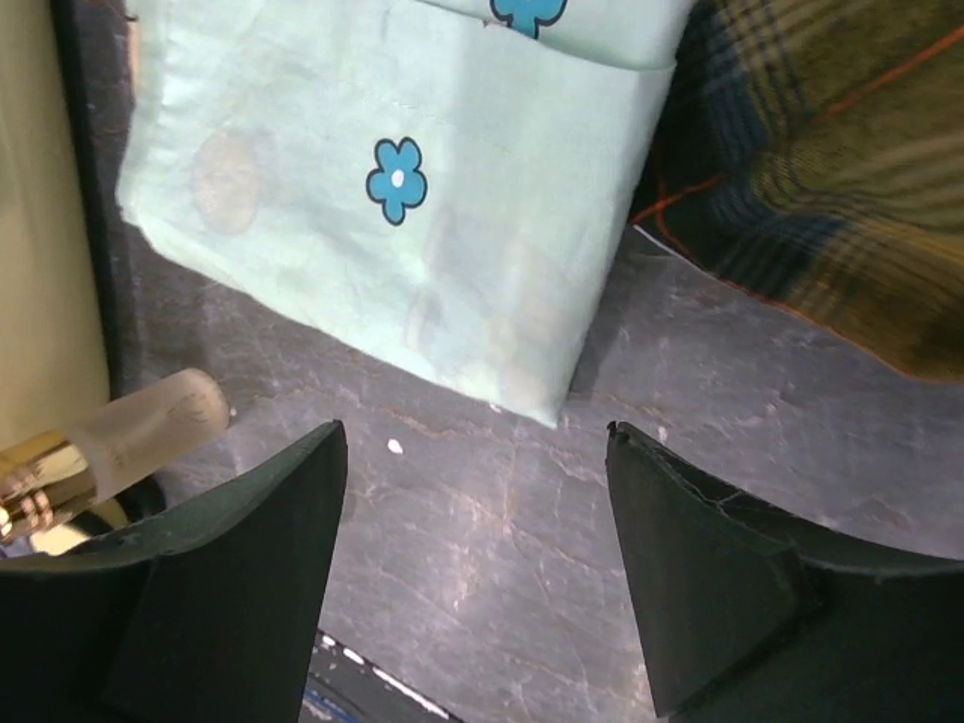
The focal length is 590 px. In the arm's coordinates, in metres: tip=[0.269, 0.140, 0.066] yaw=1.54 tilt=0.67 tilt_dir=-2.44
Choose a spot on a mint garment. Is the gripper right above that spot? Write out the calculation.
Mint garment: at (410, 173)
Spot straight below the gripper: (527, 379)
Offset right in the picture ≈ -0.043 m
Offset up in the picture ≈ 0.057 m
Picture right, in the arm's axes = (cos(yaw), sin(yaw)) = (cos(1.54), sin(1.54)) = (0.031, 1.000)
Picture up, in the arm's axes = (-sin(yaw), cos(yaw)) = (-1.000, 0.031)
Move = offset right · picture right + offset up · picture up = -0.043 · (0.031, 1.000) + 0.057 · (-1.000, 0.031) = (-0.058, -0.041) m
Goal = tip + move = (0.269, 0.140) + (-0.058, -0.041) = (0.211, 0.099) m
Distance to move = √((-0.058)² + (-0.041)²) = 0.071 m
Lined up (within 0.02 m)? 0.071 ≥ 0.02, so no
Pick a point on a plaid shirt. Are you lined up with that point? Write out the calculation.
Plaid shirt: at (805, 173)
Spot straight below the gripper: (527, 379)
Offset right in the picture ≈ 0.062 m
Offset up in the picture ≈ 0.065 m
Picture right, in the arm's axes = (cos(yaw), sin(yaw)) = (cos(1.54), sin(1.54)) = (0.031, 1.000)
Picture up, in the arm's axes = (-sin(yaw), cos(yaw)) = (-1.000, 0.031)
Move = offset right · picture right + offset up · picture up = 0.062 · (0.031, 1.000) + 0.065 · (-1.000, 0.031) = (-0.063, 0.064) m
Goal = tip + move = (0.269, 0.140) + (-0.063, 0.064) = (0.206, 0.204) m
Distance to move = √((-0.063)² + 0.064²) = 0.090 m
Lined up (within 0.02 m)? 0.090 ≥ 0.02, so no
